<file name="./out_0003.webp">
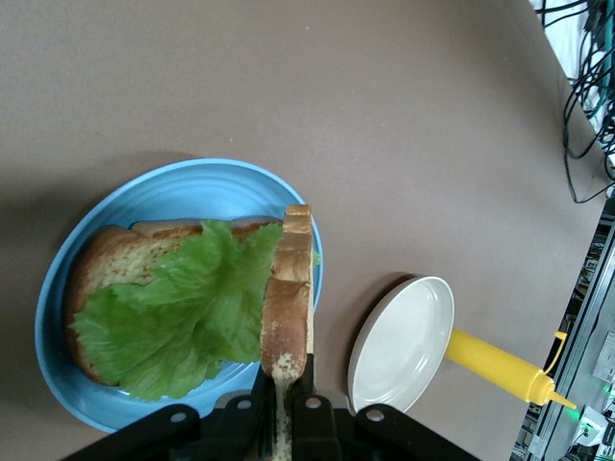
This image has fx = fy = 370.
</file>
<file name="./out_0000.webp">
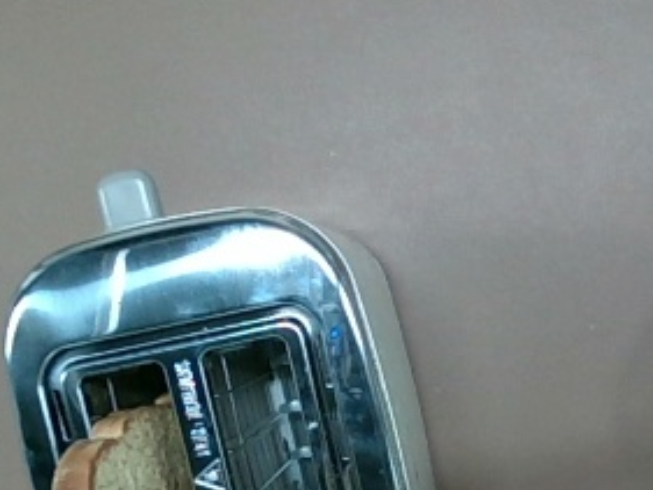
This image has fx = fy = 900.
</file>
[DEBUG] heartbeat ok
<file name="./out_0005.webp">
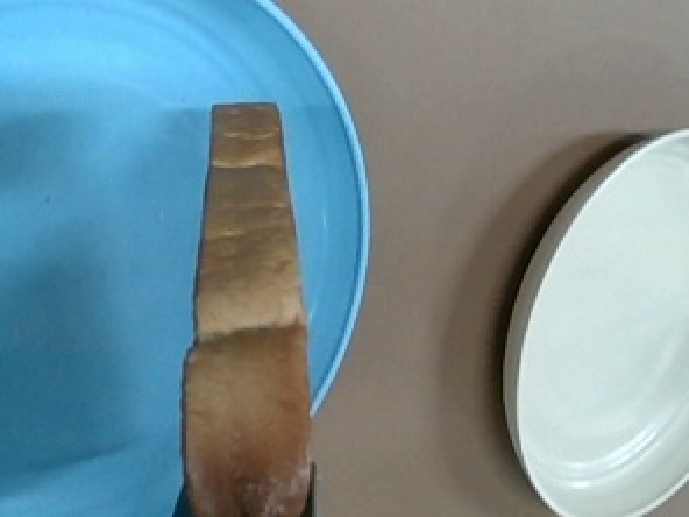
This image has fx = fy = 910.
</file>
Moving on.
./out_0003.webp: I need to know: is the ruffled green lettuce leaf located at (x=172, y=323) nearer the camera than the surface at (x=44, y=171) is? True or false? false
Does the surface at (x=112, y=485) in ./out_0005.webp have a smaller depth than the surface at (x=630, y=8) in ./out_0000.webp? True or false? true
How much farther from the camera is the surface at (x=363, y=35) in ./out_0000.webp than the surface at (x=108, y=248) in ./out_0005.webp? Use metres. 0.279 meters
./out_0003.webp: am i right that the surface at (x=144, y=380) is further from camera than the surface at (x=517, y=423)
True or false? false
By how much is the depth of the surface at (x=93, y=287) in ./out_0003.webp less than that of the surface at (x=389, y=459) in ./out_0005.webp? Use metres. 0.187 meters
